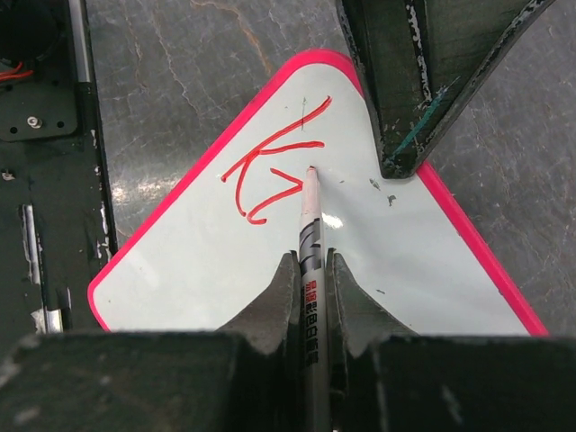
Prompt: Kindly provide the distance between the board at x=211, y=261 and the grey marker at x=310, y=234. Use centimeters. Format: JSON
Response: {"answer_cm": 10.9}

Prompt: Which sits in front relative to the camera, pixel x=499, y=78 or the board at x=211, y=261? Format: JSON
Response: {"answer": "board at x=211, y=261"}

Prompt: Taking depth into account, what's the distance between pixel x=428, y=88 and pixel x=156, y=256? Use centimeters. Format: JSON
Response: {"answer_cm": 20.6}

